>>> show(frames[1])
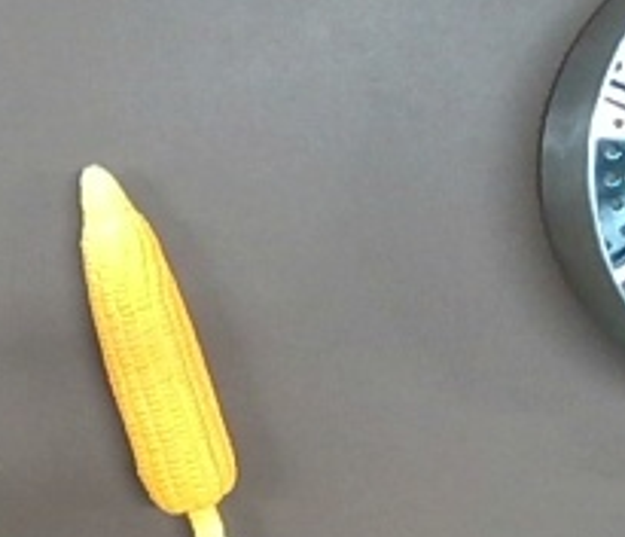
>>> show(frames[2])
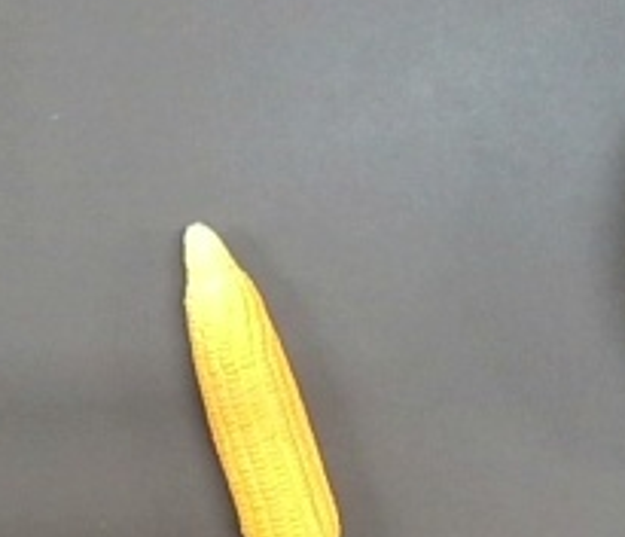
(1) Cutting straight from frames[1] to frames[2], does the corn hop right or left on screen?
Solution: right
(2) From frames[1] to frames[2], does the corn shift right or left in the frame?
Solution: right
